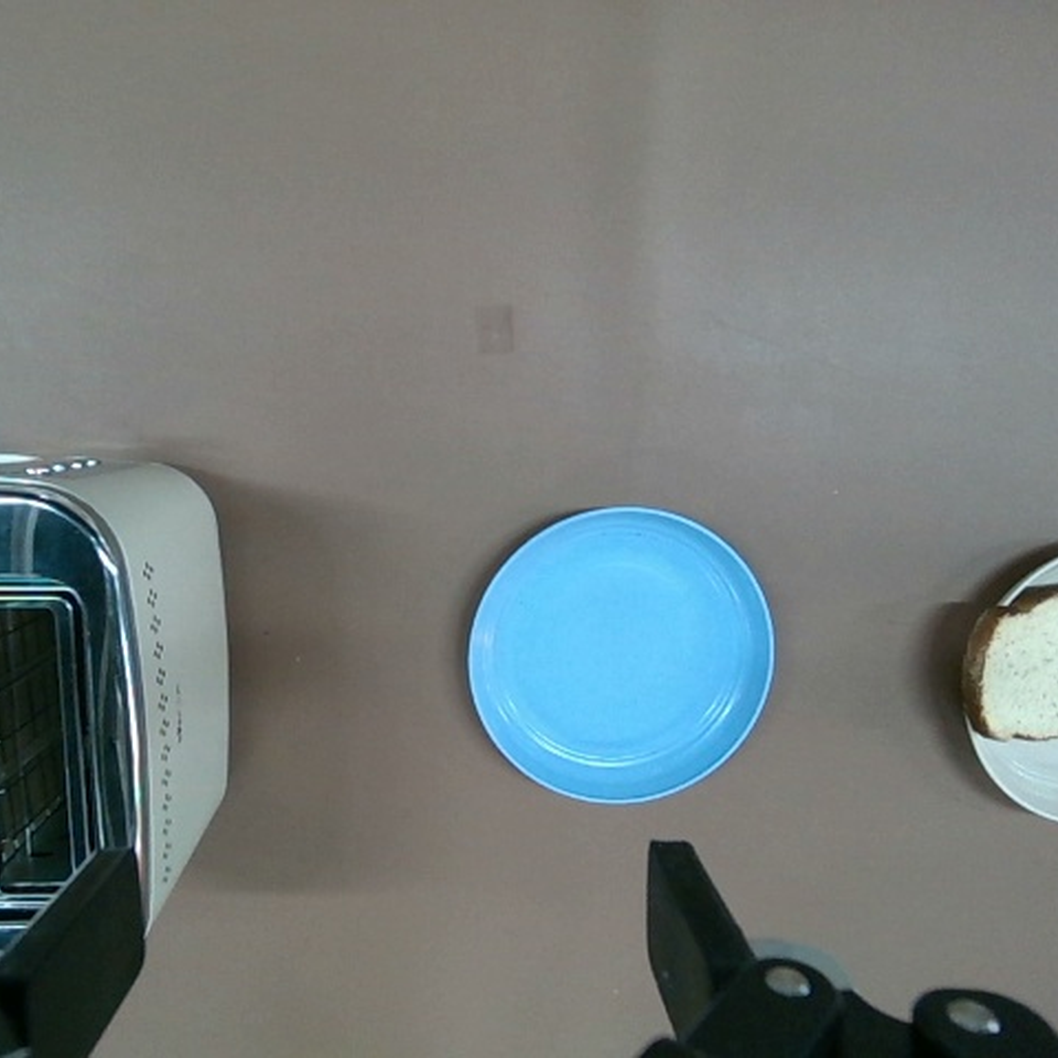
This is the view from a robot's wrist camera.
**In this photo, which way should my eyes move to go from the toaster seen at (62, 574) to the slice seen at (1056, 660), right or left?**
Right.

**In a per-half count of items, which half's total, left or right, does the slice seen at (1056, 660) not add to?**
Left.

